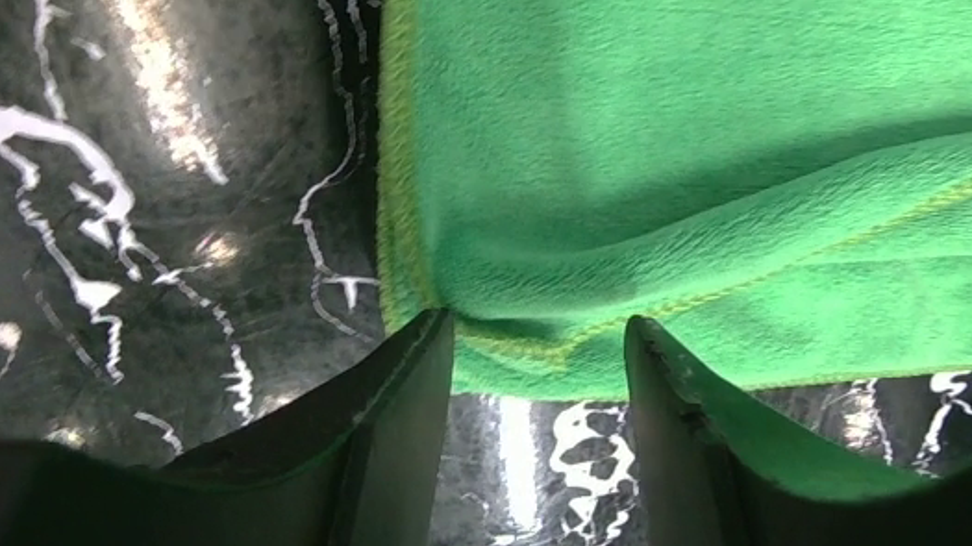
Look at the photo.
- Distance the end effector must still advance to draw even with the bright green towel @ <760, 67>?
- Approximately 42 mm.
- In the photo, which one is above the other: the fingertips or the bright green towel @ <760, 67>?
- The bright green towel @ <760, 67>.
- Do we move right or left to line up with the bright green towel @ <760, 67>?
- Right.
